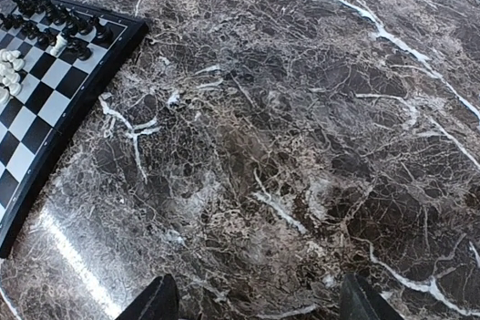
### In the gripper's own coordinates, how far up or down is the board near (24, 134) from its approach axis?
2.3 centimeters down

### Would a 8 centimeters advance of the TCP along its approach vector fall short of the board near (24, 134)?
yes

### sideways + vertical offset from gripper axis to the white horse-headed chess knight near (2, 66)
29.0 centimeters to the left and 4.3 centimeters up

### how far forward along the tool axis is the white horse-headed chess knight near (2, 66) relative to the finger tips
approx. 21.0 centimeters

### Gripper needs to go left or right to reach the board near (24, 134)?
left

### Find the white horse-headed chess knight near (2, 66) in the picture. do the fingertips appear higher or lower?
lower

